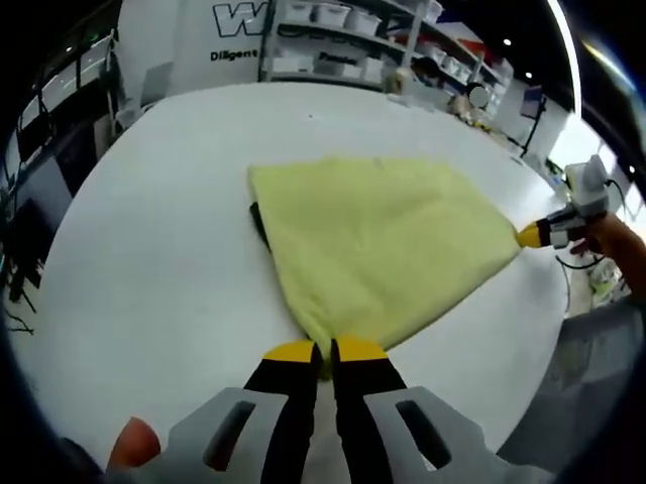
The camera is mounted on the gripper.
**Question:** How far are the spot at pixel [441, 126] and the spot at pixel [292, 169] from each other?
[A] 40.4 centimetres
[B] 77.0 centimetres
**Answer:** B

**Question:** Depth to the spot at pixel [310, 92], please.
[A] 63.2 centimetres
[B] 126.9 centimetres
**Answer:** A

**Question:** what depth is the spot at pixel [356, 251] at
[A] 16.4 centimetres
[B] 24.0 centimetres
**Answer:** A

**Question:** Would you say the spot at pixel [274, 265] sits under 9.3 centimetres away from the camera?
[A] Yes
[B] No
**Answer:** B

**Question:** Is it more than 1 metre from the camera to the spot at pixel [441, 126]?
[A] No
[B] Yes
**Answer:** A

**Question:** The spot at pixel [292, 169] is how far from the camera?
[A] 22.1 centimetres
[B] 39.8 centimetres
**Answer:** A

